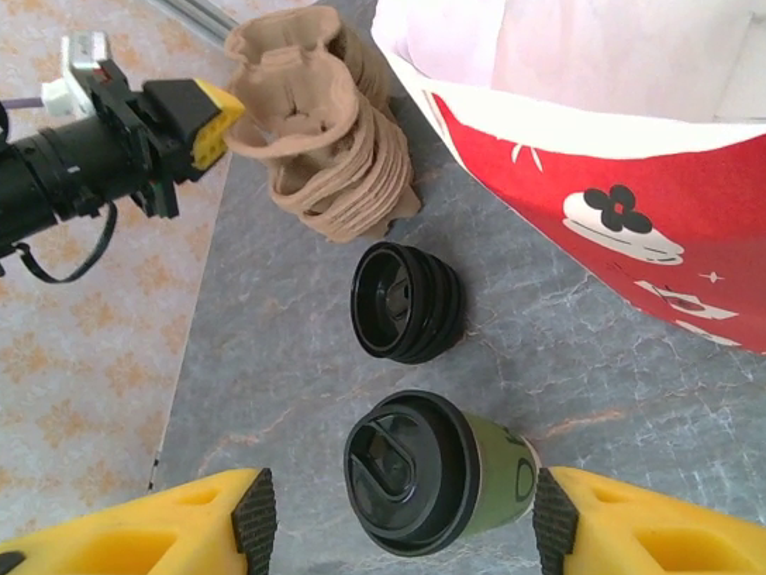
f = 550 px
[request] If you stood beside the camera facing the same way as the lens, which side is the bag seen at (x=647, y=99) on, left or right? Return JSON.
[reply] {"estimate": "right"}
[request] To move the bag seen at (x=647, y=99) toward the middle of the image, do I slide it left or right? Return JSON.
[reply] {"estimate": "left"}
